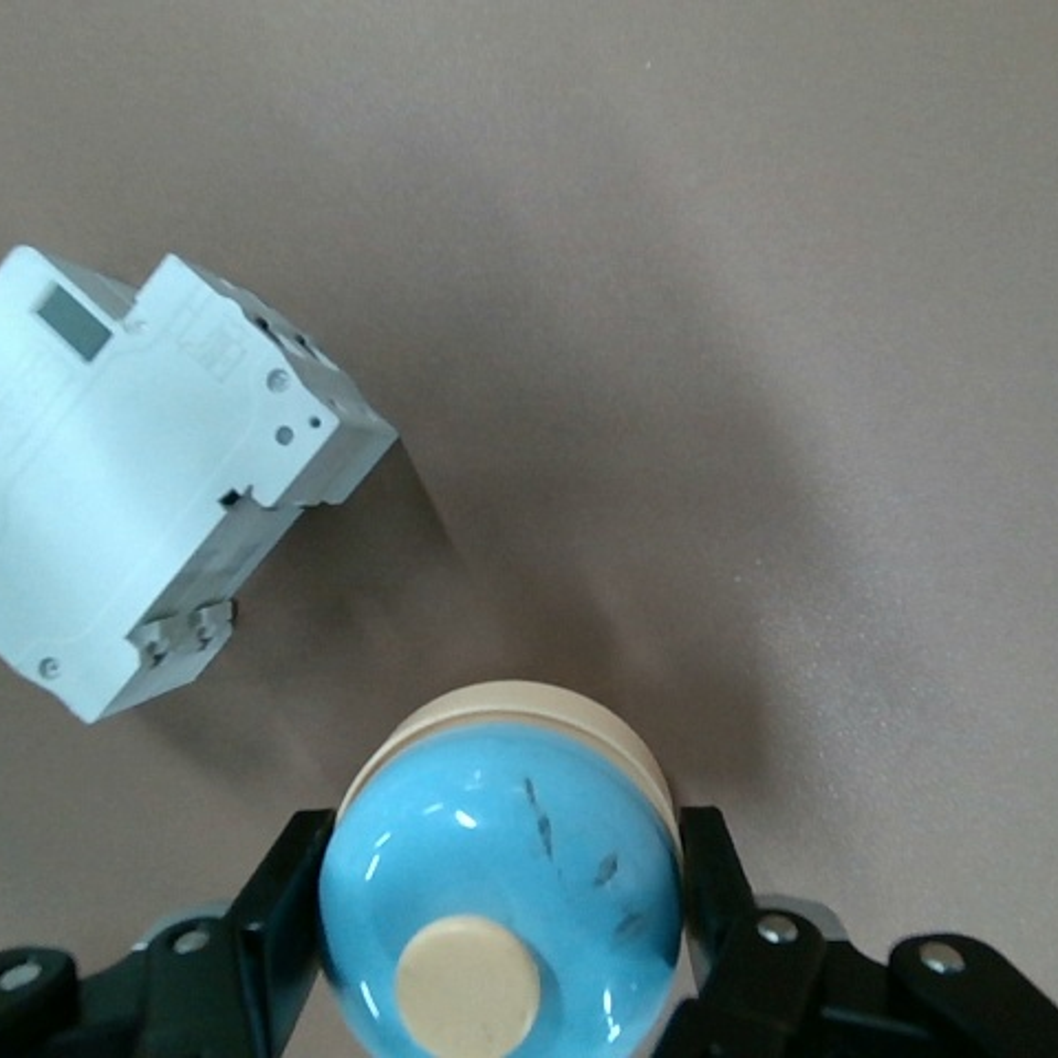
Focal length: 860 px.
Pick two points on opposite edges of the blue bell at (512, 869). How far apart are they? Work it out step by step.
Real size ≈ 5.6 cm
Edge pixels: (322, 869), (682, 869)
Apparent size = 682 − 322 = 360 px
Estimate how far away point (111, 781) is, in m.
0.188
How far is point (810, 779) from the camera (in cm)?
17.3
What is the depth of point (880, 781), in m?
0.172
